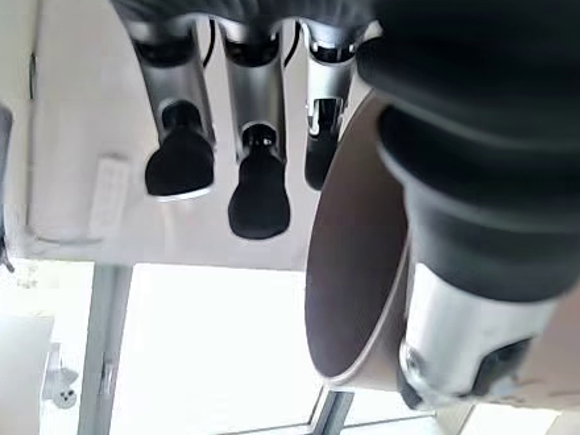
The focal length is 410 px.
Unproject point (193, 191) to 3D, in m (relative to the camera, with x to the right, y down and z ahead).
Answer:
(-0.027, -0.007, 0.114)

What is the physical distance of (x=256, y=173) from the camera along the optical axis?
12.8cm

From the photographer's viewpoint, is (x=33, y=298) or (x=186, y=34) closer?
(x=186, y=34)

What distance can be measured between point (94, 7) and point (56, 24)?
83 mm

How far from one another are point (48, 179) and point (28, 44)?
29.9 cm

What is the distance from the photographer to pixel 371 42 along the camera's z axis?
0.06 metres

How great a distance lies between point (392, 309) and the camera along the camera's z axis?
0.09 meters

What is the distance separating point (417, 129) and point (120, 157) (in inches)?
41.49

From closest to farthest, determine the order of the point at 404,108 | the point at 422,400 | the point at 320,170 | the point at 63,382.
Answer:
the point at 404,108 → the point at 422,400 → the point at 320,170 → the point at 63,382

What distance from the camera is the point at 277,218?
0.12 m

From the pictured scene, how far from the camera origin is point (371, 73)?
0.203 ft

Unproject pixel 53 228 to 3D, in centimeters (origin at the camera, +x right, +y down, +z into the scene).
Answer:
(-57.2, 2.7, 102.9)

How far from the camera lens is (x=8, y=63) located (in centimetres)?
70.6

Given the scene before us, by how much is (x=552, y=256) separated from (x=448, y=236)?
0.60 inches

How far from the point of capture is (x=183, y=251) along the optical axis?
1169 mm

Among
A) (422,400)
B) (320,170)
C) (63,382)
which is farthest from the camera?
(63,382)

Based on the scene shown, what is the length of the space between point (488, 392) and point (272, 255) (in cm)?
118.1

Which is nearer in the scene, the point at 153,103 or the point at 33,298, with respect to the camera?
the point at 153,103

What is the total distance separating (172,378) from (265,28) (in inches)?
79.05

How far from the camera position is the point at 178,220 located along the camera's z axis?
112.6 cm

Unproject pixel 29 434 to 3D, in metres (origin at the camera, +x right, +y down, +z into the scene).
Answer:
(-0.552, 0.461, 0.894)

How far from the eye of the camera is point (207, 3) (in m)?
0.08

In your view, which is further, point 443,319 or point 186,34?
point 186,34
